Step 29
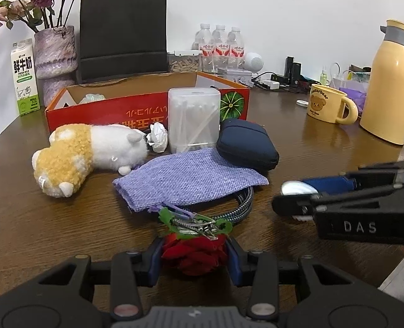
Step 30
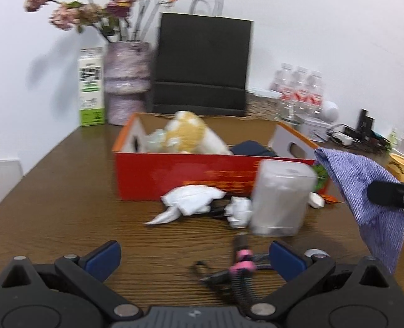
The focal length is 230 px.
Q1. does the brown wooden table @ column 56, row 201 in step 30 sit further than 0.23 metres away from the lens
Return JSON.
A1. {"answer": true}

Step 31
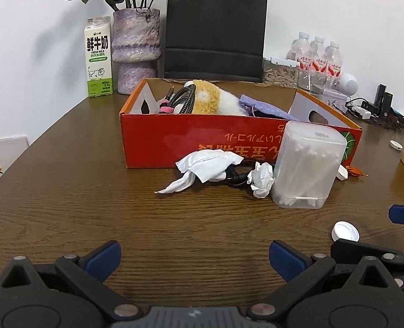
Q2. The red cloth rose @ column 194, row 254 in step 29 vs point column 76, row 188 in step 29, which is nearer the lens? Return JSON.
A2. {"answer": "red cloth rose @ column 194, row 254 in step 29"}

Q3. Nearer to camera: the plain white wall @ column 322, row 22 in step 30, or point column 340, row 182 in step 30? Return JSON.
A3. {"answer": "point column 340, row 182 in step 30"}

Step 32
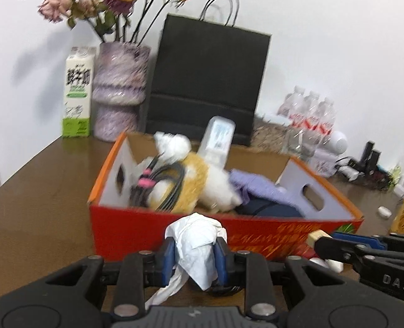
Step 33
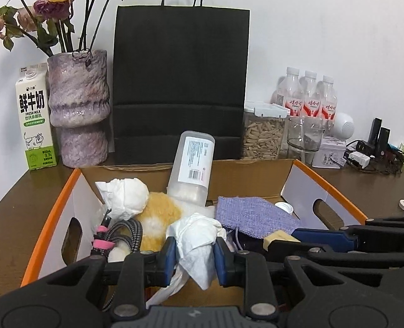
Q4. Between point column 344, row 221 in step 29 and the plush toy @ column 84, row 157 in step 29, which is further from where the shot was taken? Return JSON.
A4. {"answer": "plush toy @ column 84, row 157 in step 29"}

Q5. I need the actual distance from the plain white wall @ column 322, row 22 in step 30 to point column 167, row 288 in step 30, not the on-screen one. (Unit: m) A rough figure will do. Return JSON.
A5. {"answer_m": 0.91}

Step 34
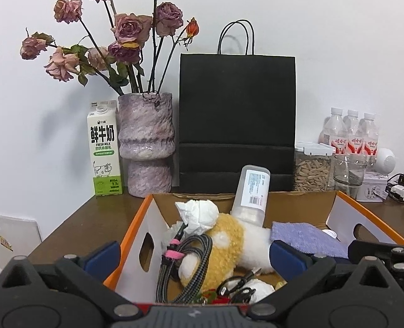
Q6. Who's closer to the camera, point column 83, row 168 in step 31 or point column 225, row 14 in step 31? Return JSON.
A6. {"answer": "point column 83, row 168 in step 31"}

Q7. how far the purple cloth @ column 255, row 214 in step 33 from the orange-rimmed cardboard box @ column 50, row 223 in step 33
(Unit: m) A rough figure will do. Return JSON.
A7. {"answer_m": 0.21}

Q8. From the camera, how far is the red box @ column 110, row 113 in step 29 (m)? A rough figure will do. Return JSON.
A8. {"answer_m": 0.31}

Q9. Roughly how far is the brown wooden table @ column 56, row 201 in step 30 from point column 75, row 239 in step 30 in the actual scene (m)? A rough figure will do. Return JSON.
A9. {"answer_m": 0.10}

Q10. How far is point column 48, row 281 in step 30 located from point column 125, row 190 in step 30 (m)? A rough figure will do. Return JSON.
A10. {"answer_m": 0.22}

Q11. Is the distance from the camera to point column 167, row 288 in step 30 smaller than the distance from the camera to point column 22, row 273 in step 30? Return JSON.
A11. {"answer": false}

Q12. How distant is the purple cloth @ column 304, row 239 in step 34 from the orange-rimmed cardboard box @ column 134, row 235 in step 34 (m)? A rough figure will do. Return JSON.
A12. {"answer_m": 0.20}

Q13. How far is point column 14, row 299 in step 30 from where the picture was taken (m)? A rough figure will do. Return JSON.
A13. {"answer_m": 0.04}

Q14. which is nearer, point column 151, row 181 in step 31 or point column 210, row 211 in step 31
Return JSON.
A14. {"answer": "point column 210, row 211 in step 31"}

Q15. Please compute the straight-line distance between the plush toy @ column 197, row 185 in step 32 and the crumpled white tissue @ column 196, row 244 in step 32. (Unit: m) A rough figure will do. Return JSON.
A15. {"answer_m": 0.16}

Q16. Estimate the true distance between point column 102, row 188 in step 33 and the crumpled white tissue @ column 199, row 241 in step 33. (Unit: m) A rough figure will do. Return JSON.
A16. {"answer_m": 0.10}

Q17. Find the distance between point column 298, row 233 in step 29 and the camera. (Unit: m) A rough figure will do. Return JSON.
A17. {"answer_m": 0.19}

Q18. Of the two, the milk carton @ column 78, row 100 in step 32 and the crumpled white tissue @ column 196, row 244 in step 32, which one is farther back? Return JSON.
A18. {"answer": "milk carton"}

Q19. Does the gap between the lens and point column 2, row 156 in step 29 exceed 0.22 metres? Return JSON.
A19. {"answer": true}

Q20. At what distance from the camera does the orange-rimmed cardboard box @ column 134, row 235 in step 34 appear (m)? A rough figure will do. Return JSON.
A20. {"answer_m": 0.25}

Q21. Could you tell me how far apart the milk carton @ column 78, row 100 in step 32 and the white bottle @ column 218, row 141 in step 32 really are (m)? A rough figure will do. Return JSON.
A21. {"answer_m": 0.39}

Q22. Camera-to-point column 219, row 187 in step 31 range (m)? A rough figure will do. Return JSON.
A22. {"answer_m": 0.26}

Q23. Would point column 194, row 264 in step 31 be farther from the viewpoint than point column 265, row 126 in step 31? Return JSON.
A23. {"answer": false}

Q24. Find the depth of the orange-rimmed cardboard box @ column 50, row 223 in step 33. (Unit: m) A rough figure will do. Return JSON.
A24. {"answer_m": 0.18}

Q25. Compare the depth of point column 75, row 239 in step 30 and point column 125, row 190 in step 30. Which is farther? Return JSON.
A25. {"answer": "point column 125, row 190 in step 30"}

